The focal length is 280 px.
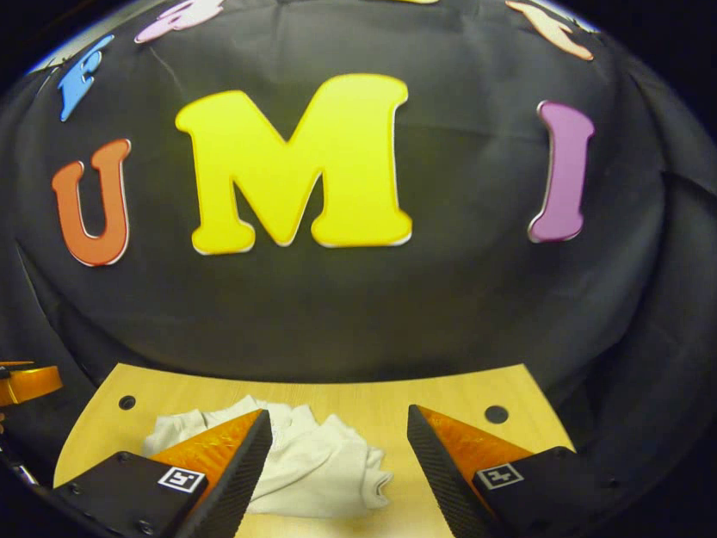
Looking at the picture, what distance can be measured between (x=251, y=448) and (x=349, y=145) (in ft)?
1.359

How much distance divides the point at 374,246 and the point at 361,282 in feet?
0.258

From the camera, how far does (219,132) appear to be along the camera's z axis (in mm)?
359

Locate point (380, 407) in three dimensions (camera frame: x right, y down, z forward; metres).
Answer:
(0.051, 0.322, 0.502)

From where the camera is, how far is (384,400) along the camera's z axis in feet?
1.704

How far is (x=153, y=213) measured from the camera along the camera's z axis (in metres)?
0.410

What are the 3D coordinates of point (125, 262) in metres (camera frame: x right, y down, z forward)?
(-0.506, -0.028, 0.442)

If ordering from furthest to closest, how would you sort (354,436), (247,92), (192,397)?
(192,397), (354,436), (247,92)

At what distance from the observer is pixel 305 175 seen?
1.299 feet

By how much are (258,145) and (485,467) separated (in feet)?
1.560

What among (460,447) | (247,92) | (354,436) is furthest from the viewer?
(354,436)

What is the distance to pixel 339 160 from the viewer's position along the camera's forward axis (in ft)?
1.266

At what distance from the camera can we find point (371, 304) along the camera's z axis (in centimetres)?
50.3

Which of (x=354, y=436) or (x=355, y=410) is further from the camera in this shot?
(x=355, y=410)

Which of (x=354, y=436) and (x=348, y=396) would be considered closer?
(x=354, y=436)

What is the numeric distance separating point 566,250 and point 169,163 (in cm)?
77.5

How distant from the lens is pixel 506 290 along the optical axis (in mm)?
490

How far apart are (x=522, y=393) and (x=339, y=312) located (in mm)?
476

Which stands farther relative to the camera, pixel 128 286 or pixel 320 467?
pixel 128 286

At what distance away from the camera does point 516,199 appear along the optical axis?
1.310ft

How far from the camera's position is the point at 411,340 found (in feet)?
1.798

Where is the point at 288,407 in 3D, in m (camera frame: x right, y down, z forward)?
(-0.140, 0.320, 0.484)

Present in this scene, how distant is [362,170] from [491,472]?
1.361ft
